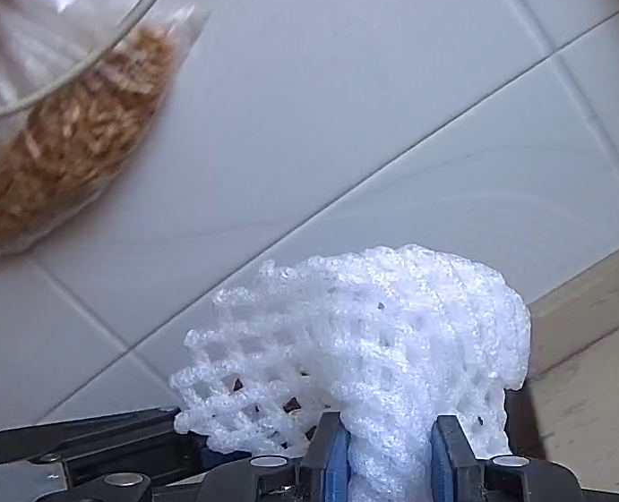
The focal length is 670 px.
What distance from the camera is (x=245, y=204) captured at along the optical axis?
1.274ft

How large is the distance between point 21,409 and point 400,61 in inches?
15.23

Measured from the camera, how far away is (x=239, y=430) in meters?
0.151

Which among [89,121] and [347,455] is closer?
[347,455]

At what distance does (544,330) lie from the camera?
396 mm

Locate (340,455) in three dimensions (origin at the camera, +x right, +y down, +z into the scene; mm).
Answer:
(5, 38, 120)

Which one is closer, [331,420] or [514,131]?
[331,420]

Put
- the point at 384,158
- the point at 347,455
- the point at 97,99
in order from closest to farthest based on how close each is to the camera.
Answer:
1. the point at 347,455
2. the point at 97,99
3. the point at 384,158

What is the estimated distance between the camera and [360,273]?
0.139 m

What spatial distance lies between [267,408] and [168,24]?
0.786 feet

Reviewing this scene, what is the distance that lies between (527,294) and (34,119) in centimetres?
30.8

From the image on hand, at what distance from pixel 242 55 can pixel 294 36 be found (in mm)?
29

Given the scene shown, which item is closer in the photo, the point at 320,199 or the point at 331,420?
the point at 331,420

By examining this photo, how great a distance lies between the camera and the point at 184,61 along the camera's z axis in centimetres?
34.6

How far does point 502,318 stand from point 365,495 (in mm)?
51

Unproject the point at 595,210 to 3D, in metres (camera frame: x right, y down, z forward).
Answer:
(0.168, -0.025, 0.370)

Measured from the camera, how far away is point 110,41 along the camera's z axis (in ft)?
0.994

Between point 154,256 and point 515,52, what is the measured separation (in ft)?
0.799

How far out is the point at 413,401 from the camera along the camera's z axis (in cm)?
13.0

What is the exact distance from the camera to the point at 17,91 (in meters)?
0.330

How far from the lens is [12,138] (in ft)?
1.133

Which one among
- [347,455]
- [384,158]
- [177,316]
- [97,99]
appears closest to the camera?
[347,455]

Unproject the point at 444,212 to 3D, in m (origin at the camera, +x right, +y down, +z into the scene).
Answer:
(0.078, -0.022, 0.381)
